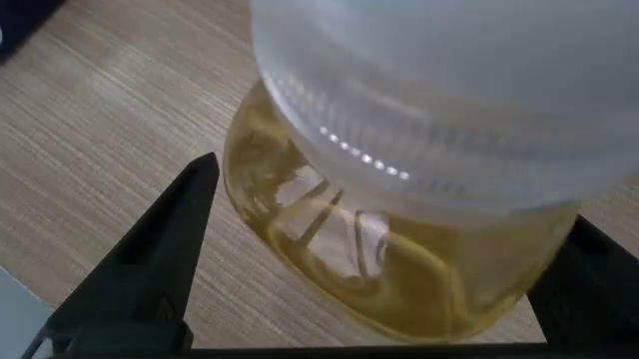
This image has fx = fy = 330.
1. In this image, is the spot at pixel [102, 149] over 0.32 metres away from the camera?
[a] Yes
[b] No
b
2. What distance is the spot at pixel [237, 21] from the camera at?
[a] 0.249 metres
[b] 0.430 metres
a
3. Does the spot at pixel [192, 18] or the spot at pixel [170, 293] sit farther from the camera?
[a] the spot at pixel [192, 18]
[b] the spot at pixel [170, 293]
a
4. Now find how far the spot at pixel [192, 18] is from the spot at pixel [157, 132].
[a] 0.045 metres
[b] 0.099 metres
b
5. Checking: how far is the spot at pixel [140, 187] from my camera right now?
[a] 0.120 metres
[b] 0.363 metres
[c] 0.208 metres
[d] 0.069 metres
c
